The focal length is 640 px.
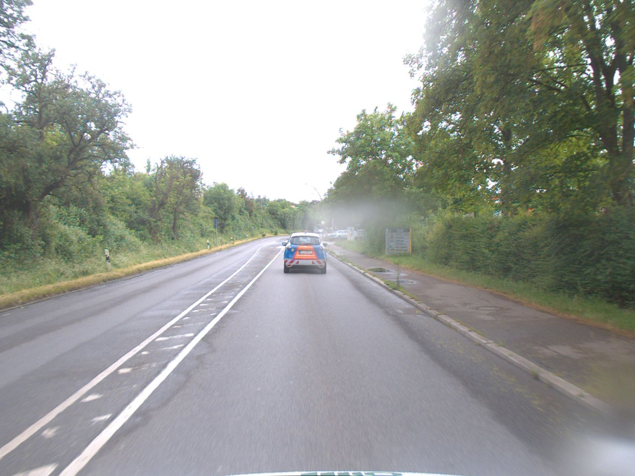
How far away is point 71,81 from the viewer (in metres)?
26.7

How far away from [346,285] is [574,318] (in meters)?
9.04

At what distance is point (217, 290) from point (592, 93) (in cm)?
1018

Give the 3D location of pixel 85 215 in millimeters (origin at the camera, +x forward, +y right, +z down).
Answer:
(35212, -12716, -1189)

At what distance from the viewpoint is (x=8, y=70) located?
15893 millimetres

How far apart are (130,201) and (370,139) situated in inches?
702

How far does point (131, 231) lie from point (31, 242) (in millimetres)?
17875

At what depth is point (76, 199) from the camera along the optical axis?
2993cm

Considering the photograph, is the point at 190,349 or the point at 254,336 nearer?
the point at 190,349

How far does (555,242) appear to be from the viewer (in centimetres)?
1513

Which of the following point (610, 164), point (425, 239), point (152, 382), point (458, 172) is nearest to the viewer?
point (152, 382)

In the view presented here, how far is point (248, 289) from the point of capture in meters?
17.2

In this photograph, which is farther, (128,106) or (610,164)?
(128,106)

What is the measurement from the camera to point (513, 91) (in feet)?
50.0

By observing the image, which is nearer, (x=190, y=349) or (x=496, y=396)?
(x=496, y=396)

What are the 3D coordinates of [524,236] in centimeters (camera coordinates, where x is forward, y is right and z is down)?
(1731, 560, -5)

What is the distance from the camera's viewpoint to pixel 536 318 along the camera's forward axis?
36.4 feet

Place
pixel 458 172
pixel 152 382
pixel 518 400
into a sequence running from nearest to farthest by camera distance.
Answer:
pixel 518 400
pixel 152 382
pixel 458 172

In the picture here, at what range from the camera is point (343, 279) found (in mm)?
21697

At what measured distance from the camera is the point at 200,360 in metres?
7.57

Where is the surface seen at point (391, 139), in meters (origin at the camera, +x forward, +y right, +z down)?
(42.52, 4.92, -6.24)

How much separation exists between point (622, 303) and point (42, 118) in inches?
888

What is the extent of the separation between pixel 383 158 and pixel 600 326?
32.4m
